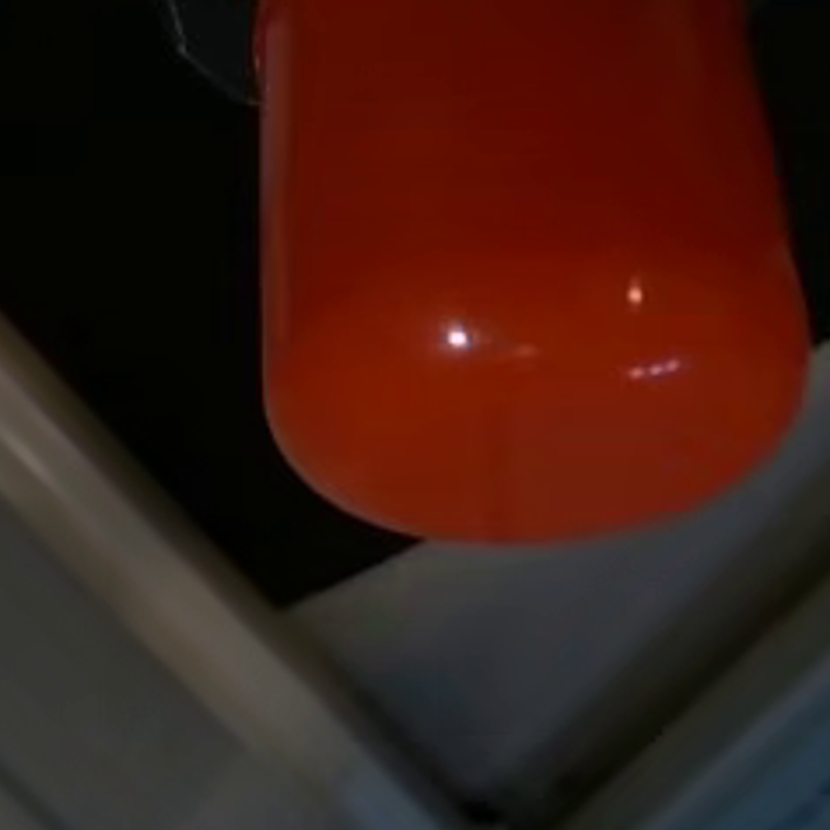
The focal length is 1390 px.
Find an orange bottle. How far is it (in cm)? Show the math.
Pixel: (541, 327)
Opposite edges: (264, 90), (746, 58)
Apparent size = √((746 - 264)² + (90 - 58)²) = 483 px
Physical size ≈ 2.3 cm
Distance from the camera = focal length · physical size / apparent size = 1390 · 2.3 / 483 = 6.6 cm
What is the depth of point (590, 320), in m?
0.061
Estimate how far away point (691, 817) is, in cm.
69.4
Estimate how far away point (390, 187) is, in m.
0.064
